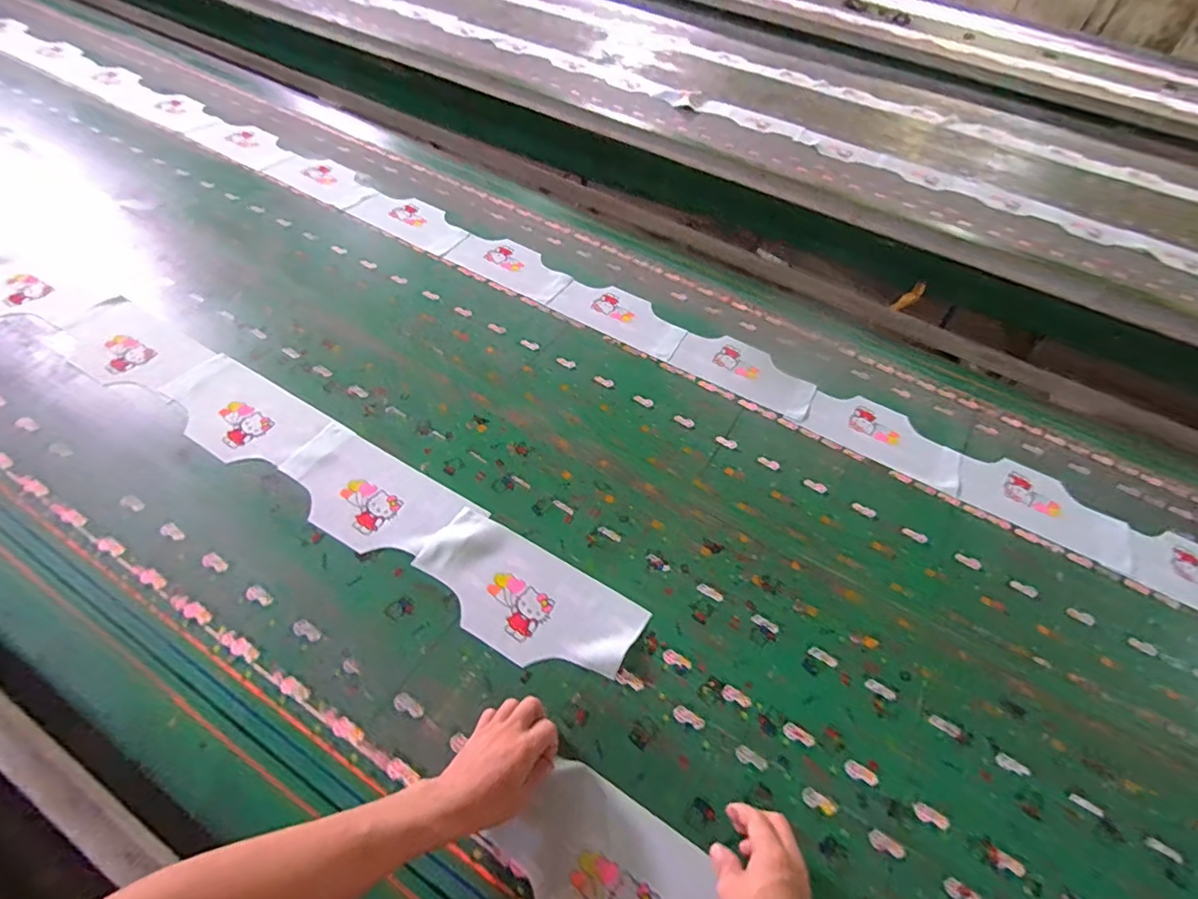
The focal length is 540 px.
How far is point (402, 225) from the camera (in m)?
1.161
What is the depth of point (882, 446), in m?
0.916
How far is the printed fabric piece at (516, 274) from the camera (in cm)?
110.7
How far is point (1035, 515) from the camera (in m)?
0.856
